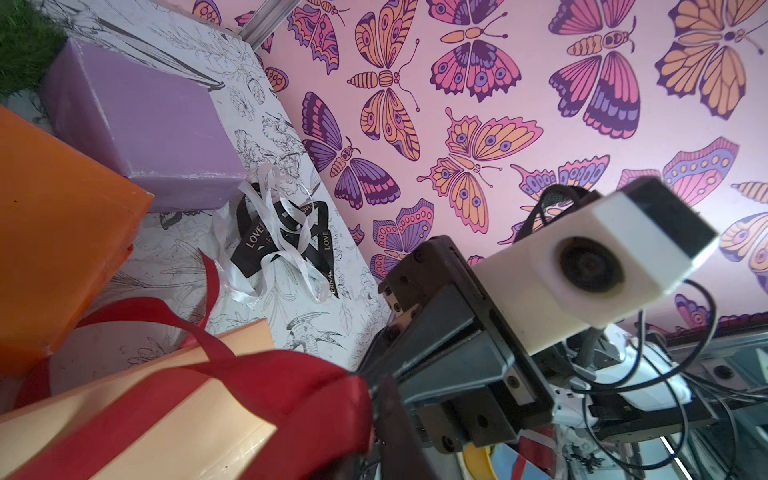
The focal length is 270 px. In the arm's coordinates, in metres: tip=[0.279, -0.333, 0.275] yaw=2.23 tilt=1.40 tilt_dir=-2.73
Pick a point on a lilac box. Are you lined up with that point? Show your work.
Lilac box: at (136, 120)
Spot straight below the gripper: (180, 440)
Offset right in the picture ≈ -0.130 m
Offset up in the picture ≈ 0.222 m
Picture right, in the arm's axes = (cos(yaw), sin(yaw)) = (cos(2.23), sin(2.23)) = (-0.612, 0.790)
Picture up, in the arm's axes = (-sin(yaw), cos(yaw)) = (-0.790, -0.612)
Move = offset right × picture right + offset up × picture up = -0.130 × (-0.612, 0.790) + 0.222 × (-0.790, -0.612) = (-0.096, -0.239) m
Goal = tip + move = (0.279, -0.333) + (-0.096, -0.239) = (0.183, -0.572) m
Distance to move = √((-0.096)² + (-0.239)²) = 0.258 m
Lined up (within 0.02 m)? 0.258 ≥ 0.02, so no
